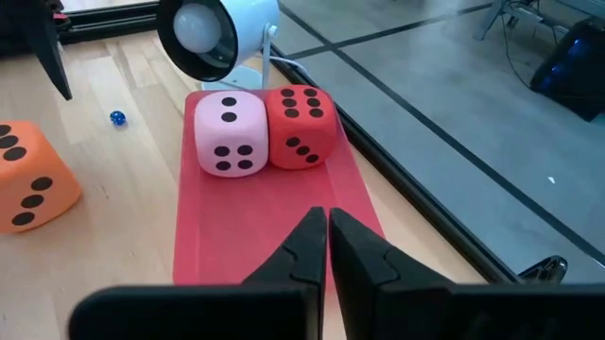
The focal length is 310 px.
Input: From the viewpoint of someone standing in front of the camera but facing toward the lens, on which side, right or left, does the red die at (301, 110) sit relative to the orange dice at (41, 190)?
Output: Left
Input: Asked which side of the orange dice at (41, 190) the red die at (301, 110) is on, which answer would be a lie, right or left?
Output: Left
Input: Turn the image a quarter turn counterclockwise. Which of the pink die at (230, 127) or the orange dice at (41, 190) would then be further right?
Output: The orange dice
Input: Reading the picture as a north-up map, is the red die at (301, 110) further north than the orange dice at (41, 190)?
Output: Yes
